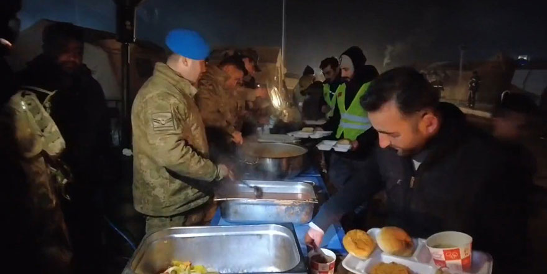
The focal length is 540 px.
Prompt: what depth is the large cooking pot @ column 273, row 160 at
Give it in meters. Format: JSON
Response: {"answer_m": 3.40}

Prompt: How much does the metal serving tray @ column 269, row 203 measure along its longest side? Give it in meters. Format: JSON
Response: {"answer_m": 0.53}

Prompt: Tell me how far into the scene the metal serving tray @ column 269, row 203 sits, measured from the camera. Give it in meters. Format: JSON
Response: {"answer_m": 2.84}

